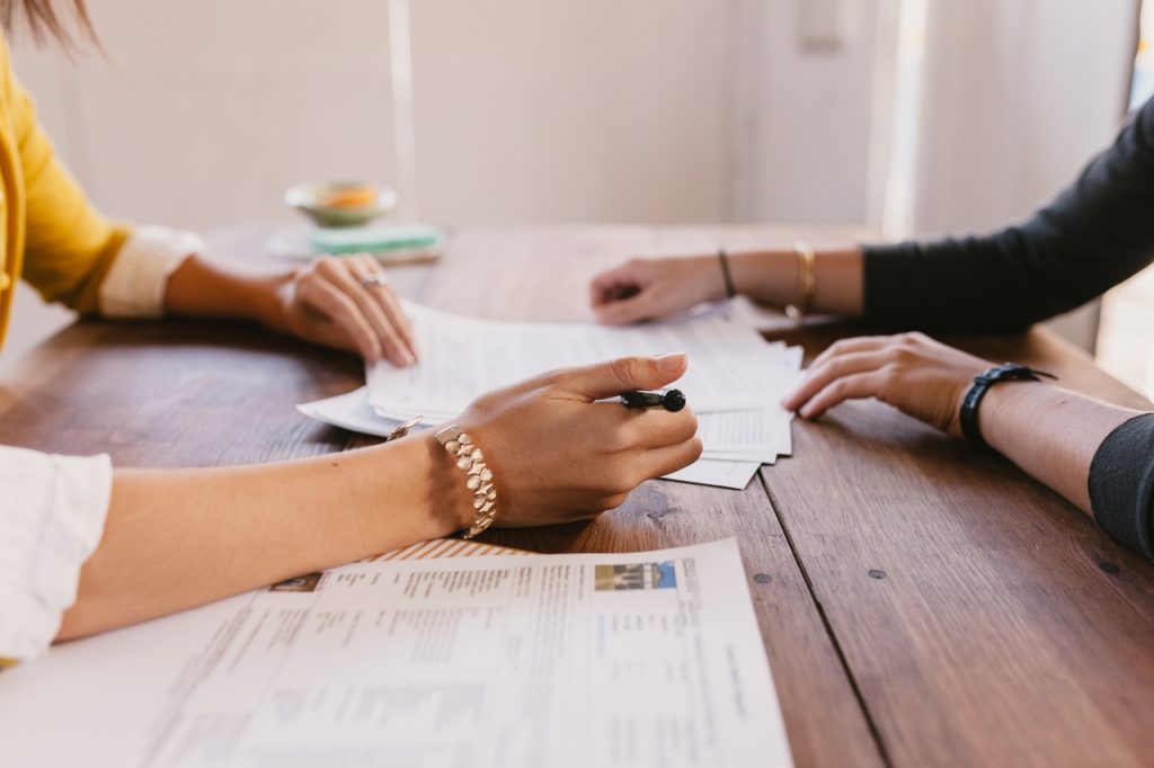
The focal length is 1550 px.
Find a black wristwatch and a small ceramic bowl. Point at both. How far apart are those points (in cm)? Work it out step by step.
Black wristwatch: at (984, 386), depth ≈ 97.3 cm
Small ceramic bowl: at (342, 202), depth ≈ 150.1 cm
Gap across the image ≈ 51.5 cm
Depth gap = 150.1 - 97.3 = 52.8 cm
Distance = √(gap across the image² + depth gap²) = √(51.5² + 52.8²) = 73.8 cm
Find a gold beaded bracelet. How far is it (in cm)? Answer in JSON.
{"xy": [472, 476], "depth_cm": 85.7}
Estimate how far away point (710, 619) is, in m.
0.778
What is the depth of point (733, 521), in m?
0.879
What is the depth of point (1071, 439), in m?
0.895
